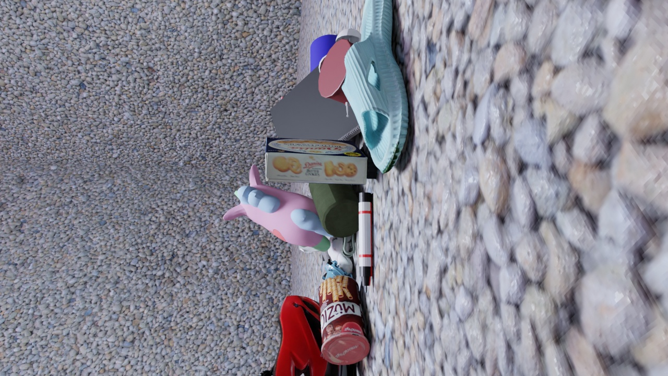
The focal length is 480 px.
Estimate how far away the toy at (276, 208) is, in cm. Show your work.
Edge pixels: (234, 192), (330, 236)
True span ~ 19.6 cm
Span in pixels = sqrt((330 - 234)**2 + (236 - 192)**2) = 106 px
Depth = focal length * true span / span in pixels = 480 * 19.6 / 106 = 88.8 cm
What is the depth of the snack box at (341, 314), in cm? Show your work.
Edge pixels: (342, 275), (346, 365)
True span ~ 14.0 cm
Span in pixels = sqrt((346 - 342)**2 + (365 - 275)**2) = 90 px
Depth = focal length * true span / span in pixels = 480 * 14.0 / 90 = 74.7 cm
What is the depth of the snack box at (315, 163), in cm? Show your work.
Edge pixels: (265, 159), (367, 163)
True span ~ 15.5 cm
Span in pixels = sqrt((367 - 265)**2 + (163 - 159)**2) = 102 px
Depth = focal length * true span / span in pixels = 480 * 15.5 / 102 = 72.9 cm
